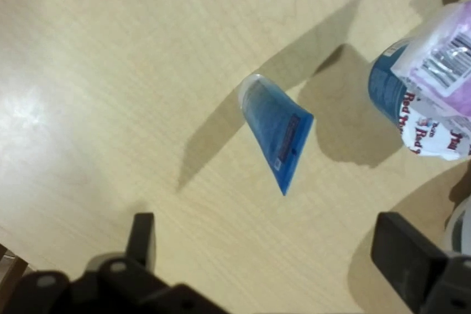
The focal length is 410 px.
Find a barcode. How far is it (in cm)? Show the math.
Position in the image: (452, 62)
Opposite edges: (442, 47), (469, 74)
Apparent span = √((469 - 442)² + (74 - 47)²) = 38 px
Real span ≈ 2.6 cm
Depth = focal length · real span / apparent span = 410 · 2.6 / 38 = 28.1 cm
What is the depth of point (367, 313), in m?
0.519
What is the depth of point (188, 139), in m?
0.392
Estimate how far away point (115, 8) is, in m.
0.333
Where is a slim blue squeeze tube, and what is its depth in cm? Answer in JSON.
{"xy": [280, 121], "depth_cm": 26.6}
